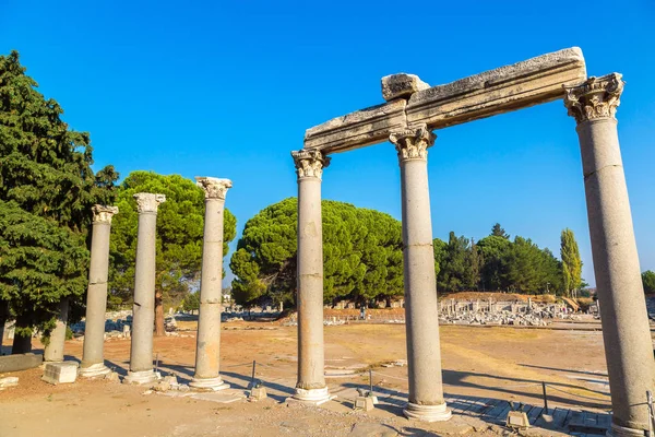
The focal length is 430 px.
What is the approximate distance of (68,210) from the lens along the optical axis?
1510cm

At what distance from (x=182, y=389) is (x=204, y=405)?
1809 mm

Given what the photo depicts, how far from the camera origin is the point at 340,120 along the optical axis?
10.6m

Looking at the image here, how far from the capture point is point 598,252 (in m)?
6.85

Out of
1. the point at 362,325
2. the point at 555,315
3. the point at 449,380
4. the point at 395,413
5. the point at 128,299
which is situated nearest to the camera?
the point at 395,413

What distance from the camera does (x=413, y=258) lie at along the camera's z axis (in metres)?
8.68

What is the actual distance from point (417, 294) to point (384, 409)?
264cm

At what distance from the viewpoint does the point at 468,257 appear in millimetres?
71625

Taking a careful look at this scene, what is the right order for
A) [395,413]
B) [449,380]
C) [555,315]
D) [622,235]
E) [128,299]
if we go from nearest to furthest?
[622,235] → [395,413] → [449,380] → [128,299] → [555,315]

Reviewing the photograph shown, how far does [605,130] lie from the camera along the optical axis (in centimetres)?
706

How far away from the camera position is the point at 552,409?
30.8ft

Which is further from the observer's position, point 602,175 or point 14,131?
point 14,131

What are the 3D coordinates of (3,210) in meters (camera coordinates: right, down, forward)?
(-9.64, -0.24, 12.83)

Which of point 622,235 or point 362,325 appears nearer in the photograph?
point 622,235

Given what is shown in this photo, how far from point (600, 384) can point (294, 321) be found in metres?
31.0

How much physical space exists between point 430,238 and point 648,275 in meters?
91.7

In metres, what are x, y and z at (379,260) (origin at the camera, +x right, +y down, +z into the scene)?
(5.34, 4.33, 44.34)

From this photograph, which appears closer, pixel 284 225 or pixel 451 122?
pixel 451 122

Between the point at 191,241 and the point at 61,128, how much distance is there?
12.5 metres

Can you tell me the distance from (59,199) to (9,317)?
13.9ft

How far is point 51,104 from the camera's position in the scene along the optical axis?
15344 mm

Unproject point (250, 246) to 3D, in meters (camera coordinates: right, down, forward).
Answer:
(-7.16, 2.59, 40.06)

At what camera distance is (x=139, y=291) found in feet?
42.8
